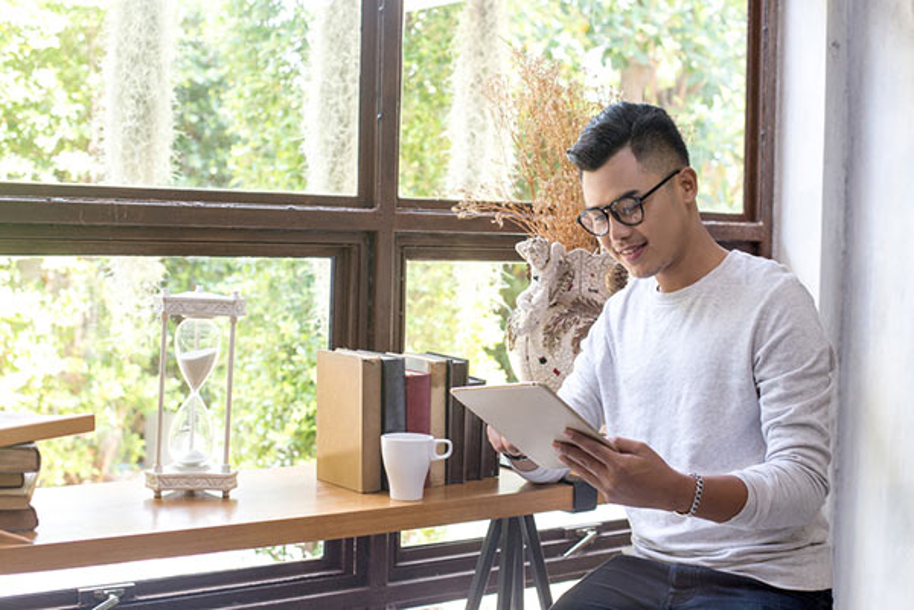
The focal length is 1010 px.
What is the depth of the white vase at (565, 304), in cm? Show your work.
Endpoints: (554, 241), (555, 391)
Physical size ≈ 33.9 cm
Size in pixels = √((555 - 554)² + (391 - 241)²) = 150 px
Depth = focal length × physical size / size in pixels = 1010 × 33.9 / 150 = 228.3 cm
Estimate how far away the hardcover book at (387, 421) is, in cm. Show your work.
Endpoints: (378, 353), (387, 491)
Physical size ≈ 27.0 cm
Size in pixels = √((387 - 378)² + (491 - 353)²) = 138 px
Depth = focal length × physical size / size in pixels = 1010 × 27.0 / 138 = 197.6 cm
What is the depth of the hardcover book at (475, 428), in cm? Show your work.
Endpoints: (477, 378), (477, 480)
Physical size ≈ 21.3 cm
Size in pixels = 480 - 378 = 102 px
Depth = focal length × physical size / size in pixels = 1010 × 21.3 / 102 = 210.9 cm
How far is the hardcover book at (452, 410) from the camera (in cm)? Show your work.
Endpoints: (445, 354), (462, 482)
Physical size ≈ 26.6 cm
Size in pixels = √((462 - 445)² + (482 - 354)²) = 129 px
Depth = focal length × physical size / size in pixels = 1010 × 26.6 / 129 = 208.3 cm
